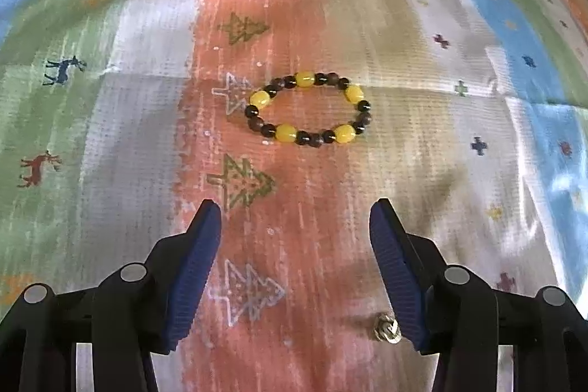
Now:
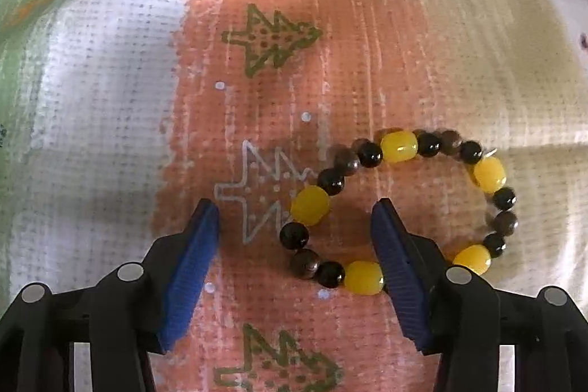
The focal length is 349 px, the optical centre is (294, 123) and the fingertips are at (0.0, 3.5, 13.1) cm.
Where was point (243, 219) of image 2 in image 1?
[226, 104]
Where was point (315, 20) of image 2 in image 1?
[266, 21]
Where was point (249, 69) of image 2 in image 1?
[231, 42]
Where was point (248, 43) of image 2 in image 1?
[231, 30]
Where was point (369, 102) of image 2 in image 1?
[291, 60]
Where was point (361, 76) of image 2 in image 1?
[288, 48]
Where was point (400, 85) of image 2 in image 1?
[307, 52]
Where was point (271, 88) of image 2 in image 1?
[242, 50]
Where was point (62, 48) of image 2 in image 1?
[127, 23]
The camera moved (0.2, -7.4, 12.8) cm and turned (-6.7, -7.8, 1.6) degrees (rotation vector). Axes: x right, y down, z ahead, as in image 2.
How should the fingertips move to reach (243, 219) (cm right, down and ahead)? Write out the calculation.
Same point in image 1: (226, 104)
Lens distortion: small
Corrected for the turn = (226, 104) rotated by (6.7, 7.8, -1.6) degrees = (273, 64)
Disparity in y = 64 - 219 = -155 px
Pixels from centre = 64 - 123 = -59 px
Depth = (focal length × move down - pixels from centre × move ahead) / disparity = (349 × (-7.4) - (-59) × 12.8) / (-155) = (-2582.6 - (-755.2)) / (-155) = -1827.4 / (-155) = 11.8 cm
Right of the camera = (x - centre x) × depth / focal length = (243 - 294) × 11.8 / 349 = -1.7 cm
Down from the camera = (y - centre y) × depth / focal length = (219 - 123) × 11.8 / 349 = 3.2 cm
Offset = (right, down, depth) - fingertips = (-1.7, 3.2, 11.8) - (0.0, 3.5, 13.1) = (-1.7, -0.3, -1.3) cm
Between the fingers? yes
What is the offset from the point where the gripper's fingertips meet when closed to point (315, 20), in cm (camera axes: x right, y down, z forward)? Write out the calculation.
Same point in image 1: (266, 21)
Lens distortion: small
Corrected for the turn = (266, 21) rotated by (6.7, 7.8, -1.6) degrees = (310, -25)
Disparity in y = -25 - 20 = -45 px
Pixels from centre = -25 - 123 = -148 px
Depth = (focal length × move down - pixels from centre × move ahead) / disparity = (349 × (-7.4) - (-148) × 12.8) / (-45) = (-2582.6 - (-1894.4)) / (-45) = -688.2 / (-45) = 15.3 cm
Right of the camera ≈ 1.0 cm
Down from the camera ≈ -4.7 cm
Offset = (right, down, depth) - fingertips = (1.0, -4.7, 15.3) - (0.0, 3.5, 13.1) = (1.0, -8.2, 2.2) cm
Between the fingers? no
